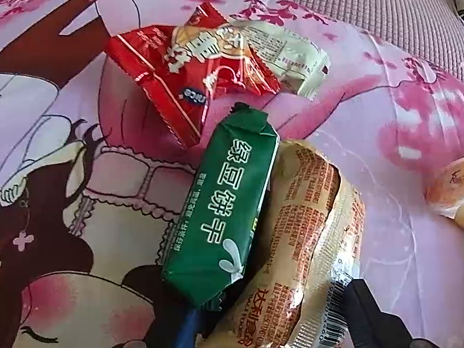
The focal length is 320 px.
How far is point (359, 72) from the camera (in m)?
0.227
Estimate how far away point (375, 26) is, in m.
0.293
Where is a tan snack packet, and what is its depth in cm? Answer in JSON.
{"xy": [302, 264], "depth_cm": 10.7}
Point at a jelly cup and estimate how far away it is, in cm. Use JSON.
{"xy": [459, 191], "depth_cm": 17.0}
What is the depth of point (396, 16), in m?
0.310
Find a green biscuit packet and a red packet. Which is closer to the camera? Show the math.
Green biscuit packet: pixel (224, 212), depth ≈ 10.5 cm
Red packet: pixel (182, 76), depth ≈ 13.5 cm
Depths: 10.5 < 13.5
Answer: green biscuit packet
